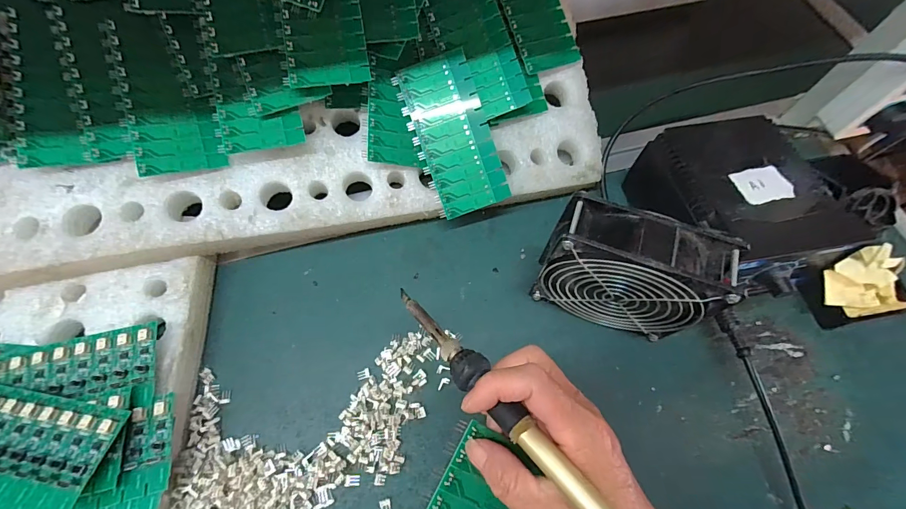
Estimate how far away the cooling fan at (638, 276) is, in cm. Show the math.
Edges: (546, 244), (741, 300)
Physical size ≈ 15.8 cm
Size in pixels = √((741 - 546)² + (300 - 244)²) = 203 px
Focal length ≈ 390 px
Distance from the camera = focal length · physical size / size in pixels = 390 · 15.8 / 203 = 30.4 cm
